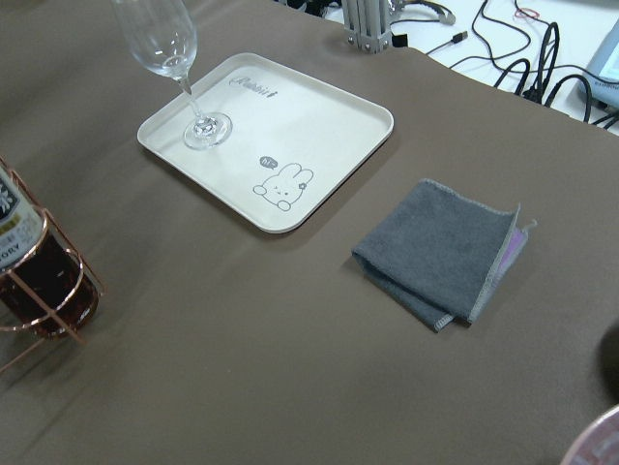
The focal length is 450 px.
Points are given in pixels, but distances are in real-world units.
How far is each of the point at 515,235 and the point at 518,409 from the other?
0.158m

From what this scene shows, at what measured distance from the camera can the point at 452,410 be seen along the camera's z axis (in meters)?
0.355

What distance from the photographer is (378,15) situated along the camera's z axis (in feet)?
1.963

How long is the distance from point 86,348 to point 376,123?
1.360ft

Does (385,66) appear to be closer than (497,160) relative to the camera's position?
No

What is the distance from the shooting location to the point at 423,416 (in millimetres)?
356

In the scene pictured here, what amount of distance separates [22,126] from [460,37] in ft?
2.463

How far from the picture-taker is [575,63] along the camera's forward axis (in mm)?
702

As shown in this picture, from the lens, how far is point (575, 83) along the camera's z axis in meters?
0.655

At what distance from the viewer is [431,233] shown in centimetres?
44.3

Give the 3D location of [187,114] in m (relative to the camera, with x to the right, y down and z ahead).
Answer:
(-0.178, -0.168, 0.646)

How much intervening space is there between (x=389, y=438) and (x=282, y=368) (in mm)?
107

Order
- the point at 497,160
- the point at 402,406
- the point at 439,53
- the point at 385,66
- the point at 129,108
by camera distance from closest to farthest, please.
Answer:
the point at 402,406
the point at 497,160
the point at 385,66
the point at 129,108
the point at 439,53

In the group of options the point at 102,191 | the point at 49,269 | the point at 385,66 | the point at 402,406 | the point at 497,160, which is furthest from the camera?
the point at 385,66

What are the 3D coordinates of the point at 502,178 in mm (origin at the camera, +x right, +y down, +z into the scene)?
(204, -56, 477)

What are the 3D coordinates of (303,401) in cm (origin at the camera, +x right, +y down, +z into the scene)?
(-0.6, 14.5, 38.0)

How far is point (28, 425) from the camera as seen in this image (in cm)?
41.4

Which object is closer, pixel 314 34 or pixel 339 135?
pixel 339 135

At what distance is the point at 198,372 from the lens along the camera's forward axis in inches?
16.27

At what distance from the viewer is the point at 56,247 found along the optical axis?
42.1 cm

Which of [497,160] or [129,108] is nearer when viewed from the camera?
[497,160]

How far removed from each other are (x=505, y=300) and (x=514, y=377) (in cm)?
6.8

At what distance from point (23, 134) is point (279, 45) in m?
0.424
